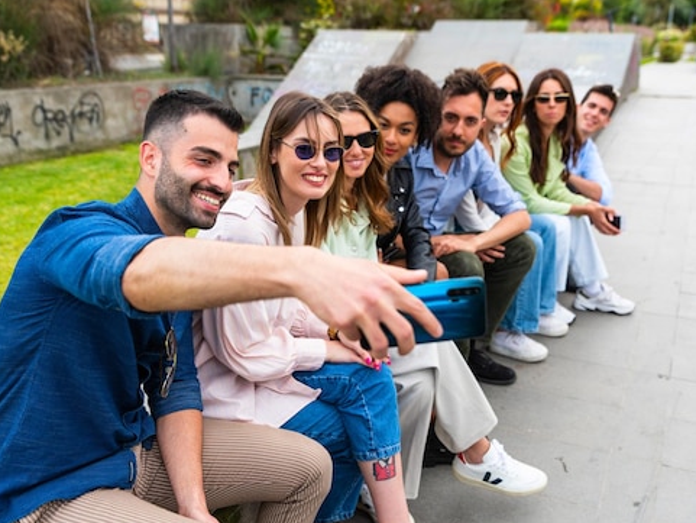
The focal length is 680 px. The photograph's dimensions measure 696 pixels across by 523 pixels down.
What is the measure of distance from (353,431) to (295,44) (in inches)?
526

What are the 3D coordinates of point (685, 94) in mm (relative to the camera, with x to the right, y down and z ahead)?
(6578, -3245, 13178)

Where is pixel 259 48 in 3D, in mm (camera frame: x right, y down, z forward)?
(-1792, -4323, 13876)

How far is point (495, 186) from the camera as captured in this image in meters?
3.62

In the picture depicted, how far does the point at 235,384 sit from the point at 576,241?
10.1 ft

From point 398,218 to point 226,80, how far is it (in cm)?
1119

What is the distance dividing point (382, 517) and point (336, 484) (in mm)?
190

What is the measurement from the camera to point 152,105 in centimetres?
190

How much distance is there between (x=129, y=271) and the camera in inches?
46.3

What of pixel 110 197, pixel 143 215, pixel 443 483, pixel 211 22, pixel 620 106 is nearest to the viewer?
pixel 143 215

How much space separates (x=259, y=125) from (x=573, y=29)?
12.8 metres

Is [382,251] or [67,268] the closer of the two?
[67,268]

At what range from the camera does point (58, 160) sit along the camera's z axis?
9.93 m

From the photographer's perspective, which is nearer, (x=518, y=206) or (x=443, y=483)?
(x=443, y=483)

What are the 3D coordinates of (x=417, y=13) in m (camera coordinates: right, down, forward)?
(1.23, -4.37, 12.03)

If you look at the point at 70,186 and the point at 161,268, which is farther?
the point at 70,186

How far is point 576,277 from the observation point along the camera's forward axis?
456 cm

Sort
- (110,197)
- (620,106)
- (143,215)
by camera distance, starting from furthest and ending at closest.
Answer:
(620,106), (110,197), (143,215)

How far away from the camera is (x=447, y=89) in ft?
10.9

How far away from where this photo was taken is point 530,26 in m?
11.6

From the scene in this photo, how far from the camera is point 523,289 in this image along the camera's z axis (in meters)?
3.90

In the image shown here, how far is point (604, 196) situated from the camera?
472 cm

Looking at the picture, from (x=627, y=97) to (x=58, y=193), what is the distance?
9.41 meters
